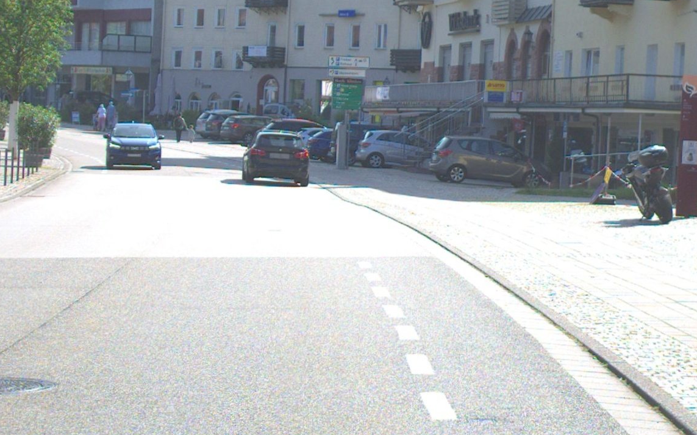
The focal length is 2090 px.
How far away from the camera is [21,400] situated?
1160 cm

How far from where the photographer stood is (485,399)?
11937 millimetres

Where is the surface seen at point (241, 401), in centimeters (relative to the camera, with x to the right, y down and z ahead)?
(-60, 102, 1176)

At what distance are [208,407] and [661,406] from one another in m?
2.57

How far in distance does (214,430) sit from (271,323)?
18.7ft

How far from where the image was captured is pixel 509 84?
7741 cm

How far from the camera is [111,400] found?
1181cm

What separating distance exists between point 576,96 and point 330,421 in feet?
200

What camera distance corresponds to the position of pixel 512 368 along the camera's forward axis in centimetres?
1336

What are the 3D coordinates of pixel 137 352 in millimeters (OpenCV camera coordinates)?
(-1423, 907, 14181)

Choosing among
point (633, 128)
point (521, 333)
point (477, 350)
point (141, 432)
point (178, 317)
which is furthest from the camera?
point (633, 128)

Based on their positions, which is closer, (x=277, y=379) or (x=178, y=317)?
(x=277, y=379)

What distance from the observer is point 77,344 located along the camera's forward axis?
1464 centimetres

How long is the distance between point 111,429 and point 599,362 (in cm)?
431

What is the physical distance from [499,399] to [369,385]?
2.98 feet

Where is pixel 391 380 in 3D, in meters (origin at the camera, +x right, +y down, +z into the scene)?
(0.26, 0.98, 12.61)

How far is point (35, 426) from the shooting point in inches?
424

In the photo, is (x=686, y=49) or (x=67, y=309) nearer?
(x=67, y=309)

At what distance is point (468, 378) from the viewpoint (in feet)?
42.2

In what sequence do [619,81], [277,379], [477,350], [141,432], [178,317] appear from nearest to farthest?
[141,432] → [277,379] → [477,350] → [178,317] → [619,81]

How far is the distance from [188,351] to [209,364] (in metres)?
0.79

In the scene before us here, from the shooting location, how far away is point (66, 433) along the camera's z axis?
10.5 m
